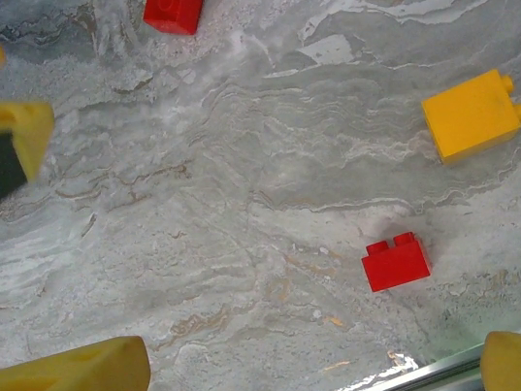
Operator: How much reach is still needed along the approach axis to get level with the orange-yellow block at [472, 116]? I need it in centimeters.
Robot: Something like 11.8 cm.
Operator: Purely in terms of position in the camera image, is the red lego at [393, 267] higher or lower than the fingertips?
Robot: In the camera image, the red lego at [393, 267] appears higher than the fingertips.
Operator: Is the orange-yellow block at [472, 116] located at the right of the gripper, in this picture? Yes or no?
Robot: Yes
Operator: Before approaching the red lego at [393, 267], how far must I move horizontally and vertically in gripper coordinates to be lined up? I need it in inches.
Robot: Shift 1.7 in to the right and 1.6 in down.
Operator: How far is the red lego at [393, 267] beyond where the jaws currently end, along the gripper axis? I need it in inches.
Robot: Around 3.8 in forward.
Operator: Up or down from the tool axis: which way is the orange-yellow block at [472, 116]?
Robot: Move the gripper up.
